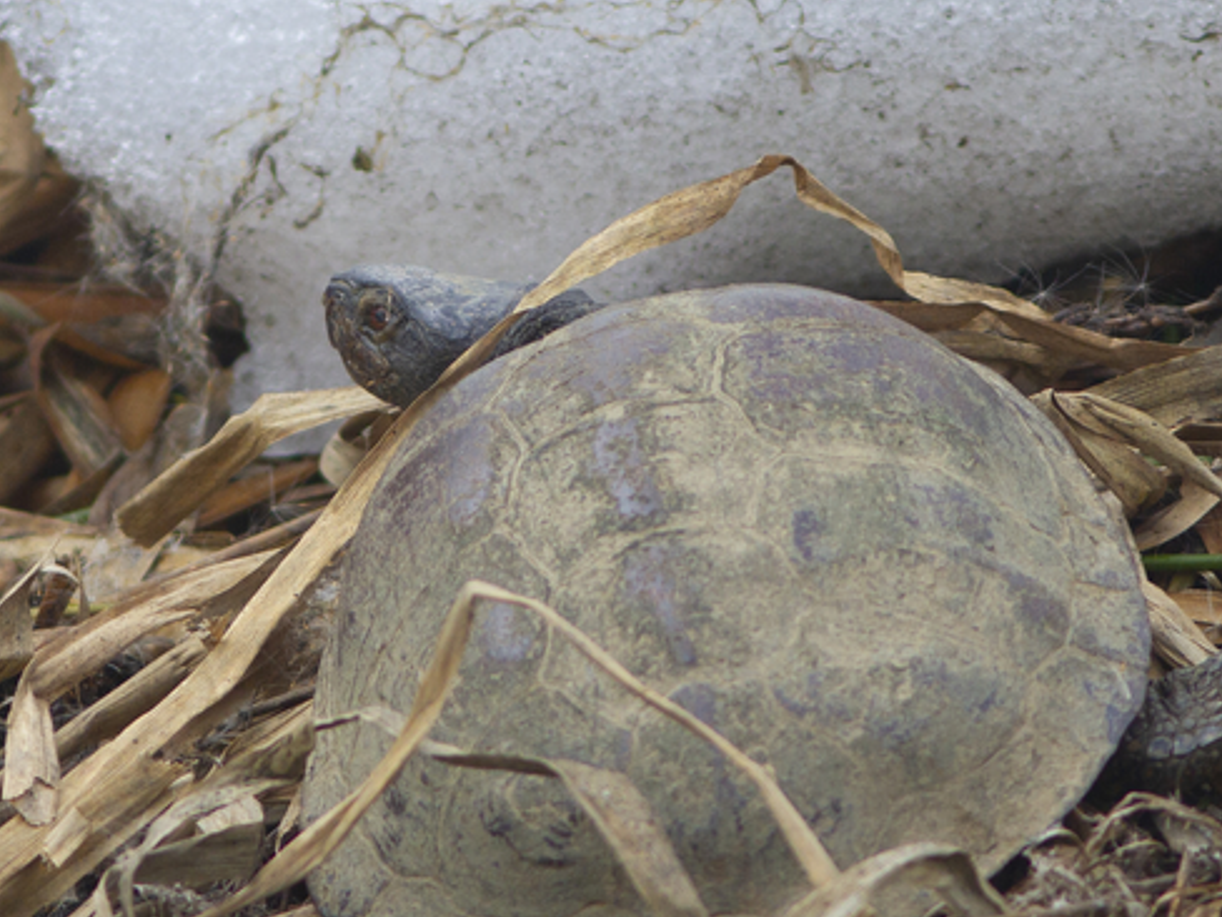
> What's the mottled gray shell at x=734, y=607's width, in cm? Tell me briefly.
Best guess: 13.5cm.
